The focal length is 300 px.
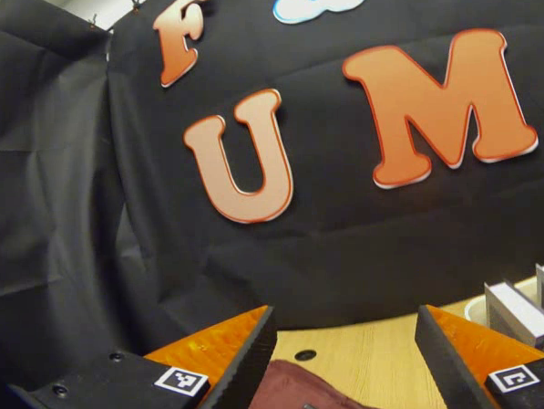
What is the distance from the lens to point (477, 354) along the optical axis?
7.8 centimetres

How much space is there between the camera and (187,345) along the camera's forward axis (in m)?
0.110

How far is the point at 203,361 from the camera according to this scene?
0.097 m

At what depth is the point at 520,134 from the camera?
0.789 feet

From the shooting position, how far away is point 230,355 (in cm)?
10.3

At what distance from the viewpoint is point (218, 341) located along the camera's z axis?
115mm

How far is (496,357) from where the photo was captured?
2.80 inches
